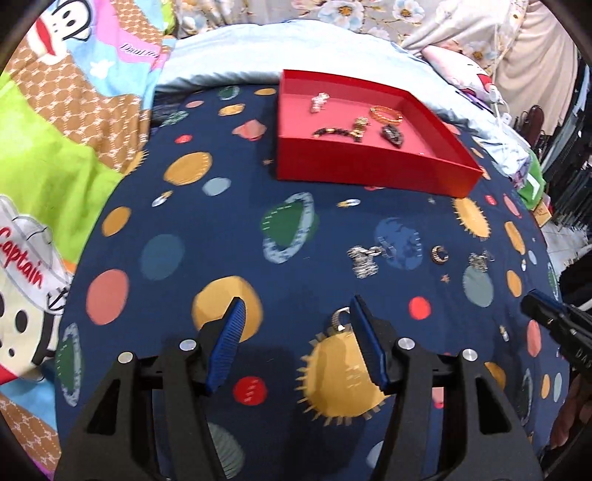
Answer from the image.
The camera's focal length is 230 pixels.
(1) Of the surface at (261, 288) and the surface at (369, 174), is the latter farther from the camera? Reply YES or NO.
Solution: YES.
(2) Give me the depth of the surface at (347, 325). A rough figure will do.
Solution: Approx. 147 mm.
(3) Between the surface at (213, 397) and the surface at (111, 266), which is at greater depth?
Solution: The surface at (111, 266).
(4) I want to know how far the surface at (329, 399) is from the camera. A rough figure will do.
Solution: Approx. 118 mm.
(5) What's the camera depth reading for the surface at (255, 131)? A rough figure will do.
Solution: Approx. 260 mm.
